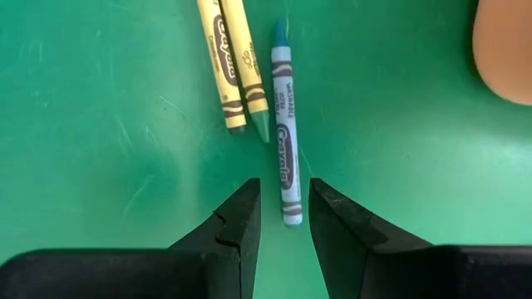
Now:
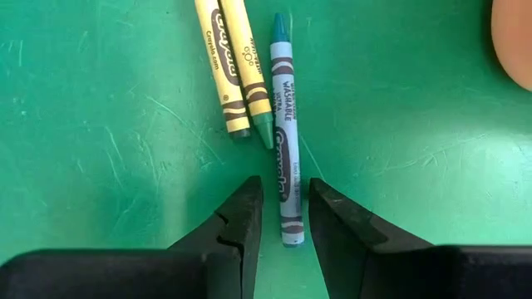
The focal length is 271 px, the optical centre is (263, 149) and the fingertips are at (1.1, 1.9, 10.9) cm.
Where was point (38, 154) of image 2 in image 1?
[61, 142]
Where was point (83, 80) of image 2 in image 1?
[97, 76]
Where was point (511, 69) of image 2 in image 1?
[488, 77]
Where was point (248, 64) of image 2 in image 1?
[247, 67]
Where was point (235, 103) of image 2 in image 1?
[233, 102]
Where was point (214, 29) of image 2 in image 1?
[215, 34]
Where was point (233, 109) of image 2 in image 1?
[232, 107]
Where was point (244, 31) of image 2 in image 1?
[244, 36]
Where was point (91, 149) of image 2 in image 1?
[106, 140]
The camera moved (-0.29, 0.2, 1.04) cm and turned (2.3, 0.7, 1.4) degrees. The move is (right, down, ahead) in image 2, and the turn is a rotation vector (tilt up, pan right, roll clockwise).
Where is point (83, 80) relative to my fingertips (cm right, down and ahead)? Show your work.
In image 1: (97, 76)
Lens distortion: small, but the shift is too small to rely on once the turn is undone
Depth: about 9.6 cm
Right of the camera = (x - centre x) * depth / focal length = (83 - 263) * 9.6 / 271 = -6.4 cm
Down from the camera = (y - centre y) * depth / focal length = (80 - 149) * 9.6 / 271 = -2.4 cm
Offset = (right, down, depth) - fingertips = (-6.4, -2.4, 9.6) - (1.1, 1.9, 10.9) = (-7.5, -4.3, -1.3) cm
Between the fingers? no
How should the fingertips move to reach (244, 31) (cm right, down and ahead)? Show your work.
In image 1: (244, 36)
Lens distortion: small
With the camera's turn undone = (244, 36) rotated by (-2.3, -0.7, -1.4) degrees = (238, 49)
Disparity in y = 49 - 31 = 18 px
Pixels from centre = 49 - 149 = -100 px
Depth = (focal length * move down - pixels from centre * move ahead) / disparity = (271 * 0.2 - (-100) * 1.04) / 18 = (54.2 - (-104)) / 18 = 158.2 / 18 = 8.8 cm
Right of the camera = (x - centre x) * depth / focal length = (244 - 263) * 8.8 / 271 = -0.6 cm
Down from the camera = (y - centre y) * depth / focal length = (31 - 149) * 8.8 / 271 = -3.8 cm
Offset = (right, down, depth) - fingertips = (-0.6, -3.8, 8.8) - (1.1, 1.9, 10.9) = (-1.7, -5.7, -2.1) cm
Between the fingers? no
